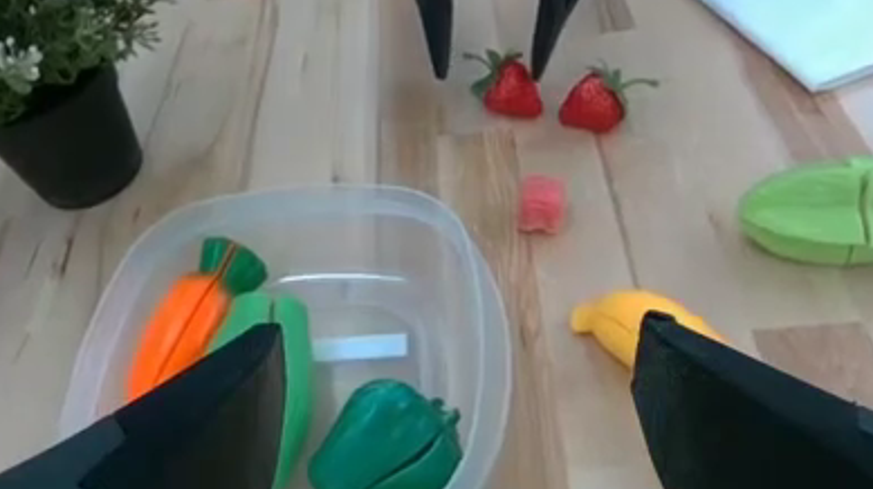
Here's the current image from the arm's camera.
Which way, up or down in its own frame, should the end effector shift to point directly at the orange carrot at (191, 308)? down
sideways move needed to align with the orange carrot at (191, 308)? left 0.095 metres
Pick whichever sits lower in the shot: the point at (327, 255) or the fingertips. the fingertips
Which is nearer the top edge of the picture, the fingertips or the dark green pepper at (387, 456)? the fingertips
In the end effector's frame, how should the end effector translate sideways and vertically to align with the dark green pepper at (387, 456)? left 0.010 metres / down 0.109 metres
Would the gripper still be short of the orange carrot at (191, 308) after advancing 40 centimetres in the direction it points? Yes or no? no
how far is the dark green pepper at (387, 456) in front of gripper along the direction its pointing about 0.116 metres
